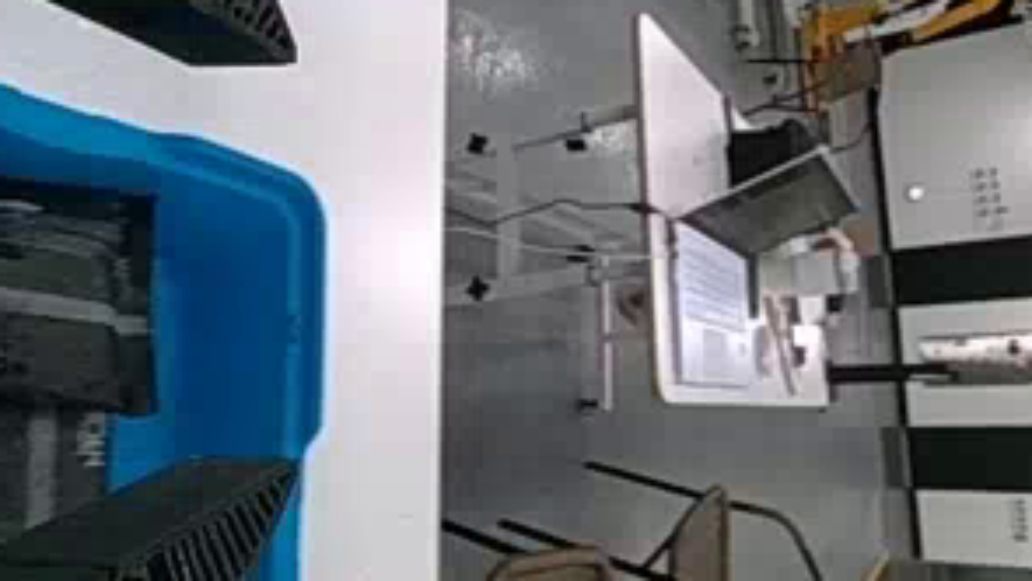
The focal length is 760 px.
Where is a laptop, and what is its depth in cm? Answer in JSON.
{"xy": [792, 201], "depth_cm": 119.9}
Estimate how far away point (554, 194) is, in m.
2.354
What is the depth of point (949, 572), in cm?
848.1
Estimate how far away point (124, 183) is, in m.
0.303
